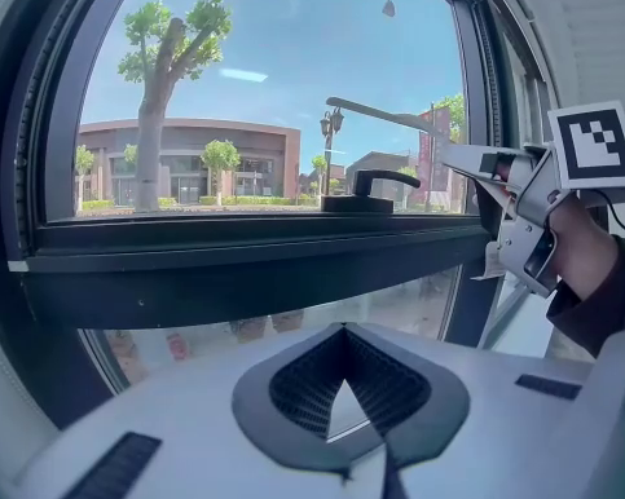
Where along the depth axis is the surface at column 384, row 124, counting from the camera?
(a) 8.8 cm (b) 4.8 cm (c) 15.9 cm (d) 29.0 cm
d
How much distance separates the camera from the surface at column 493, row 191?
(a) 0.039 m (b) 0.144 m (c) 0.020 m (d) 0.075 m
b
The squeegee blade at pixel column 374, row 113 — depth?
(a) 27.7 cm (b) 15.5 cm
a
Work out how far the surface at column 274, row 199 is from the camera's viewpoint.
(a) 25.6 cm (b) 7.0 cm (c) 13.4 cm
a
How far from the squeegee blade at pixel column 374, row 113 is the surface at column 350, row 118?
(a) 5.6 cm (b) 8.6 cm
a
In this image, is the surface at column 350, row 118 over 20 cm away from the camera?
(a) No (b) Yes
b
